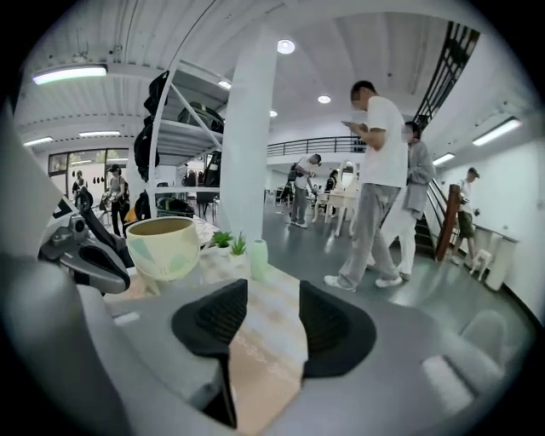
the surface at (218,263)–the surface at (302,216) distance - 257.6 cm
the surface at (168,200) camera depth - 110.4 cm
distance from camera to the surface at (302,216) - 286.3 cm
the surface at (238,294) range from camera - 8.7 cm
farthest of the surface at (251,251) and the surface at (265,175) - The surface at (265,175)
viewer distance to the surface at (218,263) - 44.4 cm
